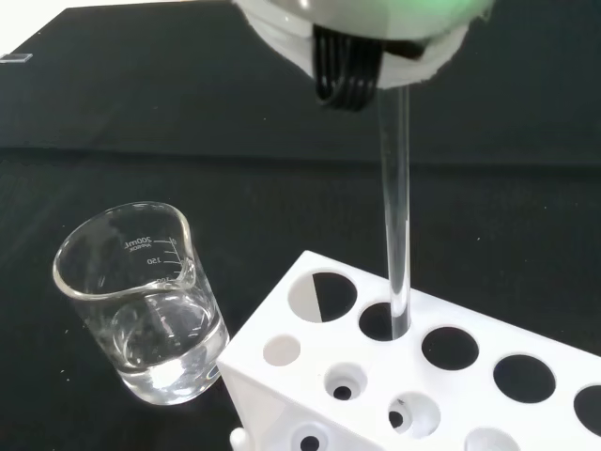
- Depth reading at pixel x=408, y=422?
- Around 0.23 meters.
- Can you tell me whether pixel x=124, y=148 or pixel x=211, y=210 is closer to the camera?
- Pixel x=211, y=210 is nearer.
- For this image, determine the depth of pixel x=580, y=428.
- Close to 0.19 meters.
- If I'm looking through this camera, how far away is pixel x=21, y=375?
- It's 0.36 meters away.
